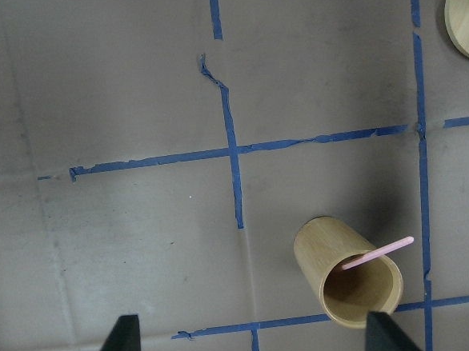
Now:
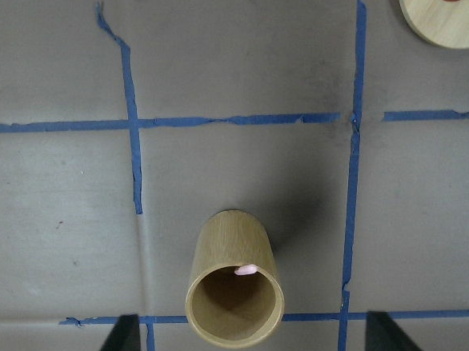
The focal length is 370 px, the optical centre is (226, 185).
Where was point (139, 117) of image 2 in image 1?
[238, 144]
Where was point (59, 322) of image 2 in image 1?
[172, 337]
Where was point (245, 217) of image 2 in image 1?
[336, 221]
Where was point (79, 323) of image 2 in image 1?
[190, 336]
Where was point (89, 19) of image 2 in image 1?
[194, 68]
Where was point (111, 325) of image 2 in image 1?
[218, 335]
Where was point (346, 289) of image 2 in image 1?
[427, 278]
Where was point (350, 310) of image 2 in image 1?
[433, 298]
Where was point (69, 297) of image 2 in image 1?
[180, 311]
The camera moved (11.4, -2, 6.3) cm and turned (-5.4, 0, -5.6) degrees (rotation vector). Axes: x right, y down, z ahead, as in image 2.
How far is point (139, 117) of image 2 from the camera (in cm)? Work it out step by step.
In image 1: (238, 144)
Lens distortion: small
Without the rotation = (238, 144) rotated by (5.4, 0, 5.6) degrees = (244, 110)
Shift in x = 244 - 139 = 105 px
Pixels from centre = 244 - 226 = 18 px
Depth = (focal length * move right - pixels from centre * move ahead) / shift = (370 * 11.4 - 18 * 6.3) / 105 = (4218 - 113.4) / 105 = 4104.6 / 105 = 39.1 cm
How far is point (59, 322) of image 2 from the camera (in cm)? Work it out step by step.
In image 1: (172, 337)
Lens distortion: small
Without the rotation = (172, 337) rotated by (5.4, 0, 5.6) degrees = (161, 292)
Shift in x = 161 - 59 = 102 px
Pixels from centre = 161 - 226 = -65 px
Depth = (focal length * move right - pixels from centre * move ahead) / shift = (370 * 11.4 - (-65) * 6.3) / 102 = (4218 - (-409.5)) / 102 = 4627.5 / 102 = 45.4 cm
